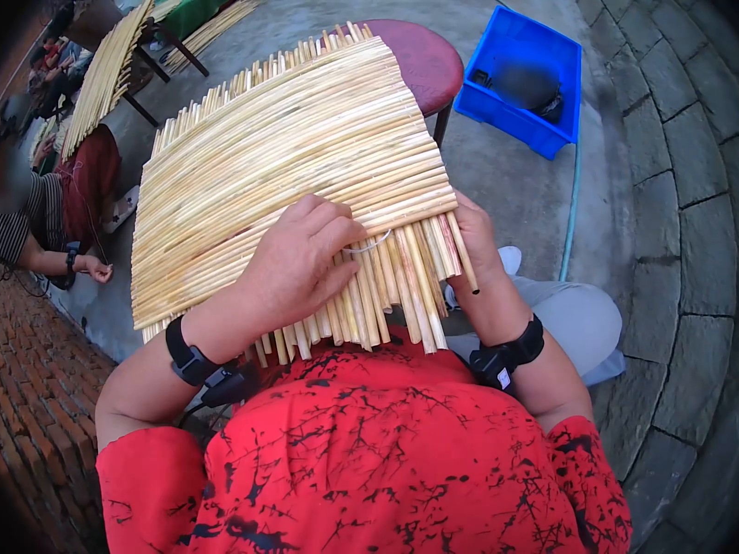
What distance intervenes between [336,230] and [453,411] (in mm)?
174

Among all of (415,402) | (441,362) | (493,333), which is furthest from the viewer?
(441,362)

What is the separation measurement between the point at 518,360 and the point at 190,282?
403 millimetres

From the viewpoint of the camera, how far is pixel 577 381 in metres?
0.255

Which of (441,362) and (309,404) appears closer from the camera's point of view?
(309,404)

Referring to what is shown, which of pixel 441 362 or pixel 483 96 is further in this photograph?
pixel 483 96

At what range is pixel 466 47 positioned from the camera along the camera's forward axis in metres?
0.941

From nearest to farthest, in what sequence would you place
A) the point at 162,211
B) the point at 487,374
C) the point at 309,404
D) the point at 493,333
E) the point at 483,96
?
1. the point at 309,404
2. the point at 487,374
3. the point at 493,333
4. the point at 162,211
5. the point at 483,96

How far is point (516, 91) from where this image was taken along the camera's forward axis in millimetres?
765

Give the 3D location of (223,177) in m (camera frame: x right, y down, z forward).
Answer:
(-0.204, -0.136, 0.339)

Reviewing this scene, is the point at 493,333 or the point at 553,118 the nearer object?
the point at 493,333

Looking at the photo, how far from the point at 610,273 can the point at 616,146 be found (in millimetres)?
538

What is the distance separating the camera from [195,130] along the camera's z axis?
380 mm

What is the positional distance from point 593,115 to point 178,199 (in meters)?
1.481

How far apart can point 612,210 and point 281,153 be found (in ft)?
3.688

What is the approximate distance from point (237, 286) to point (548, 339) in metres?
0.322

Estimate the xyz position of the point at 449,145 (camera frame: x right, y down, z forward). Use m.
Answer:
(0.258, -0.427, 0.827)

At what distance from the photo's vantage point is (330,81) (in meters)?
0.323

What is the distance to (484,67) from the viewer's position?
2.619 ft

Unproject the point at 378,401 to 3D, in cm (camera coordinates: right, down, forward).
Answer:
(0.6, 9.9, 21.1)

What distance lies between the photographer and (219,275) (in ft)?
1.018

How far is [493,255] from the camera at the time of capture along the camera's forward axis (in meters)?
0.266

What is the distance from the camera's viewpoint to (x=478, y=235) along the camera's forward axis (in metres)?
0.256
